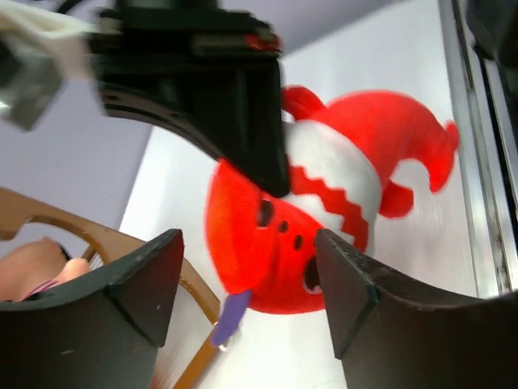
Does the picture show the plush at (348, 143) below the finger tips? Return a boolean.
false
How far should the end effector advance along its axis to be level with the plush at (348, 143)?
around 6.9 cm
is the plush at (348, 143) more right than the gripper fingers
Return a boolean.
true
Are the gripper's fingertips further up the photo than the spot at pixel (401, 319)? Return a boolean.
true
